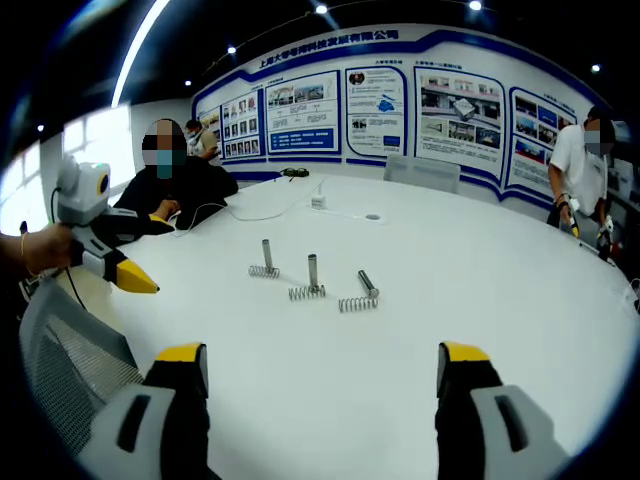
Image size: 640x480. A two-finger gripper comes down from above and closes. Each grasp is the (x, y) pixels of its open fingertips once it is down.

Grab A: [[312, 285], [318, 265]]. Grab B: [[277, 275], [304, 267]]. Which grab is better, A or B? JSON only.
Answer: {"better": "A", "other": "misses"}

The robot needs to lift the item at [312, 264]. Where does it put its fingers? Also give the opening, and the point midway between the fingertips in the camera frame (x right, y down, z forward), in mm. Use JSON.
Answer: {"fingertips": [[299, 273], [326, 276]], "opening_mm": 40, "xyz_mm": [-15, 39, 297]}

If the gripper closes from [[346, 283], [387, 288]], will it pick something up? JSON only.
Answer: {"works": true}

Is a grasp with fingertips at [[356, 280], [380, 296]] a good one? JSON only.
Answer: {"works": false, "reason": "slips"}

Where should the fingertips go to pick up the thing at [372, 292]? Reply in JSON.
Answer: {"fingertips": [[353, 287], [382, 290]]}

